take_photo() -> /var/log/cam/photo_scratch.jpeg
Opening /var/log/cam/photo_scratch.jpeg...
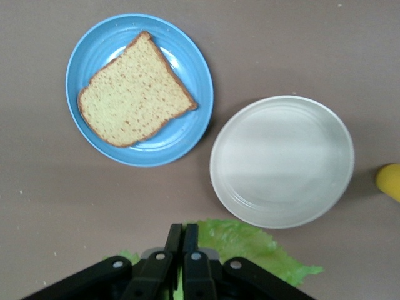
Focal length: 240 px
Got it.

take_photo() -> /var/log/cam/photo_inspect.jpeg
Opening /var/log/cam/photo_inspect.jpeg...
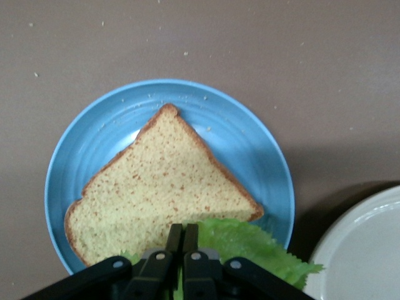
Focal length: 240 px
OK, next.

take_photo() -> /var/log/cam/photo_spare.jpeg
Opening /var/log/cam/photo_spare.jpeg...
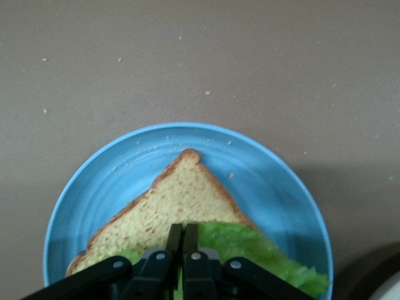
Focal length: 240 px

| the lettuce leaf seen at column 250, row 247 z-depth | 149 mm |
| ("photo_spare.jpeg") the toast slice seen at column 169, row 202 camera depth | 168 mm |
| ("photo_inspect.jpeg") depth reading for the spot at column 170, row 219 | 193 mm |
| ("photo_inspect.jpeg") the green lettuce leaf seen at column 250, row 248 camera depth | 152 mm |
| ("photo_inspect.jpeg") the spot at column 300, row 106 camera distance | 202 mm |
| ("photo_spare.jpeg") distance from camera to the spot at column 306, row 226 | 163 mm |
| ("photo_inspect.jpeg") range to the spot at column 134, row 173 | 191 mm |
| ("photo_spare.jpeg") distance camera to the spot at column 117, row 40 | 197 mm |
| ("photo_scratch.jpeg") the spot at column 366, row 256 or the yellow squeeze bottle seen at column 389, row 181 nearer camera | The yellow squeeze bottle seen at column 389, row 181 |
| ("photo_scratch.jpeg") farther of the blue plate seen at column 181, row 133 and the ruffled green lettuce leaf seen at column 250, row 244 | The blue plate |
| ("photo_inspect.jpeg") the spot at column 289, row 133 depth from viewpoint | 204 mm |
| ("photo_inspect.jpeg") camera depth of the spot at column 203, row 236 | 154 mm |
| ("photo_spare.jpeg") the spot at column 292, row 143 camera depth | 185 mm |
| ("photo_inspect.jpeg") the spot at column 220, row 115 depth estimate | 190 mm |
